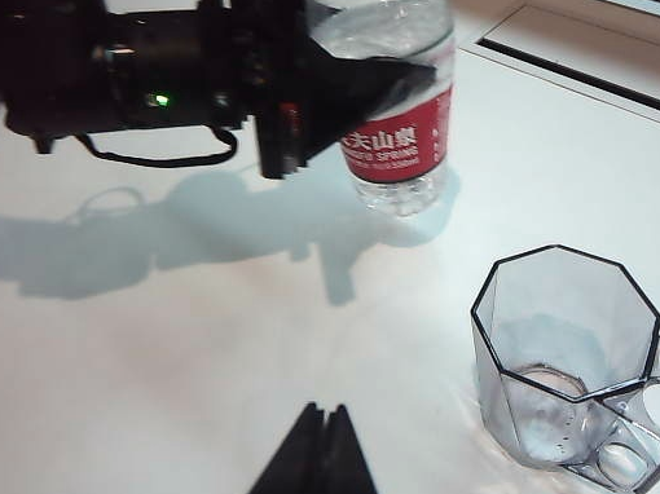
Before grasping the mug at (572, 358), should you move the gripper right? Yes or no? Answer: yes
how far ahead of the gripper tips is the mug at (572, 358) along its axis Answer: 18.6 cm
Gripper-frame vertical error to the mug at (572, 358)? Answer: down by 17.7 cm
